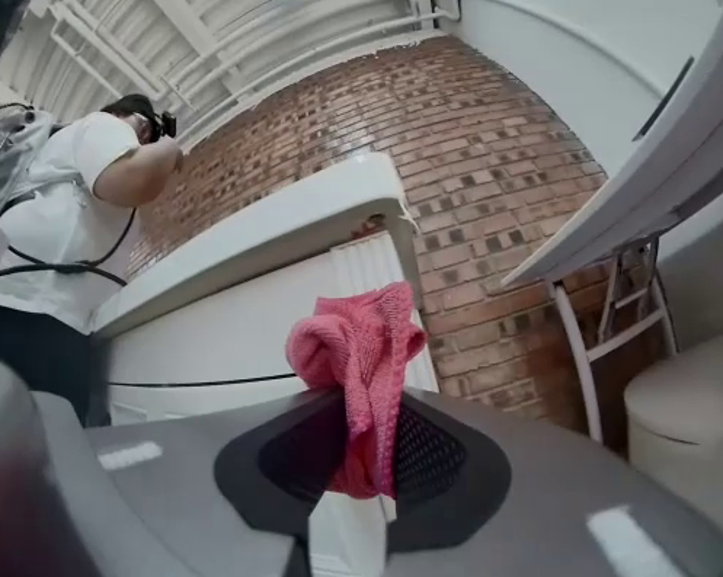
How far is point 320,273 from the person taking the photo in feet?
0.587

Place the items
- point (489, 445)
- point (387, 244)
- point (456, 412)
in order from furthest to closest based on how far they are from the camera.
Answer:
point (387, 244), point (456, 412), point (489, 445)

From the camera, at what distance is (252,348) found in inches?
7.35

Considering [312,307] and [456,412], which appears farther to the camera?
[312,307]

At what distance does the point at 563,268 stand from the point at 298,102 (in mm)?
1513

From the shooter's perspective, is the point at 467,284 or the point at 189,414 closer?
the point at 189,414

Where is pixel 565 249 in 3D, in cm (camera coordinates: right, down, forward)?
(31.4, -5.9, 25.9)

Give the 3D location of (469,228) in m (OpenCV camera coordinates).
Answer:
(0.327, -0.181, 0.610)

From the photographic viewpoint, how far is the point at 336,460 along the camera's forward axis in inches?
3.67

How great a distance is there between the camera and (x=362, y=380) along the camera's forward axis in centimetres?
9.4

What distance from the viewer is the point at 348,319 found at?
10.1 cm

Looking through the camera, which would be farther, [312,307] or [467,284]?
[467,284]

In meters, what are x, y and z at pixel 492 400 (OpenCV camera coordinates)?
(0.347, 0.304, 0.498)

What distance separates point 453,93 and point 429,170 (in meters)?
0.501

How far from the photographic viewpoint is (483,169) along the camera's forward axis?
24.83 inches

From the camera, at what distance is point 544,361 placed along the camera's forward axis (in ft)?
1.551

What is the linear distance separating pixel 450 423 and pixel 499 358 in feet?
1.903

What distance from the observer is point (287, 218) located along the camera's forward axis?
0.523ft

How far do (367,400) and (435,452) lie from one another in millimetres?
37

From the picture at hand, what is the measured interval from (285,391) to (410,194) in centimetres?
69.8

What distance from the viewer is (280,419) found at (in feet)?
0.228

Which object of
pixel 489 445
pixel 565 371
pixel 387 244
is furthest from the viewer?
pixel 565 371

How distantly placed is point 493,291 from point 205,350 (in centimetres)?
64.3
